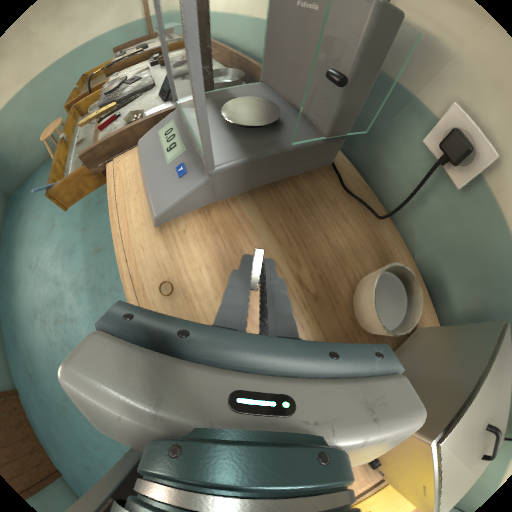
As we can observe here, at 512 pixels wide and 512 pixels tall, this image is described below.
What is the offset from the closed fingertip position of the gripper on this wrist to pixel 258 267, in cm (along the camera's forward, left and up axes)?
(0.1, -0.2, -0.1)

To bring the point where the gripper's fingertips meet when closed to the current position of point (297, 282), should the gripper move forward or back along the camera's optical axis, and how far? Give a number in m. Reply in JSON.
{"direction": "forward", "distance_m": 0.069}

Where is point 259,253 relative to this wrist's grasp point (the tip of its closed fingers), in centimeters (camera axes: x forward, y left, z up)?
(0.3, -0.3, 1.4)

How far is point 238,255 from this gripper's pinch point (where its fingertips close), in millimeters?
80

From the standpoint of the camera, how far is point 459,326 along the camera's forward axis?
0.540ft

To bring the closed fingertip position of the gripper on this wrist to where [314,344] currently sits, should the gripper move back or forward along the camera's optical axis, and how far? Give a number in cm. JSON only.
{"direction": "back", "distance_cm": 13.3}

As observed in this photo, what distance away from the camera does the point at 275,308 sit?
116mm

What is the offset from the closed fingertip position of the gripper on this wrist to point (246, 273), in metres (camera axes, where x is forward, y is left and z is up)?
(-0.052, 0.008, -0.002)

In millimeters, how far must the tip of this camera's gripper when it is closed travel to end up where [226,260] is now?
83

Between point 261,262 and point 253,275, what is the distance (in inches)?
0.62

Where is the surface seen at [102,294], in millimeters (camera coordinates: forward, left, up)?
(988, 948, -238)

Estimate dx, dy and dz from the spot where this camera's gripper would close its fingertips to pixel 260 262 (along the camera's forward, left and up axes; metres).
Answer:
(0.002, -0.004, 0.005)

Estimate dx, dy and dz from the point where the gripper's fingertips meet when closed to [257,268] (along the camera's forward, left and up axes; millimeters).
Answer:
(1, -1, -2)

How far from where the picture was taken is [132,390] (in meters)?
0.04

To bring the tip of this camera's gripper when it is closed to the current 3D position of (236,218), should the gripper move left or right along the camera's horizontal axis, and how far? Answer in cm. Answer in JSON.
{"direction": "left", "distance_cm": 3.0}

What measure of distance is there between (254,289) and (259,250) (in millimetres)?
41

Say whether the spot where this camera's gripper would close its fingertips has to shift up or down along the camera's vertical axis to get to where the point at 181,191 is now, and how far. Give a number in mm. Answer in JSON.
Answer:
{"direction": "up", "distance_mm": 96}

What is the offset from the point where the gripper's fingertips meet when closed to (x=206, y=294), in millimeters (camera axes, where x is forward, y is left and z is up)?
(56, 67, -40)

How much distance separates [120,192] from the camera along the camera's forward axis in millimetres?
304
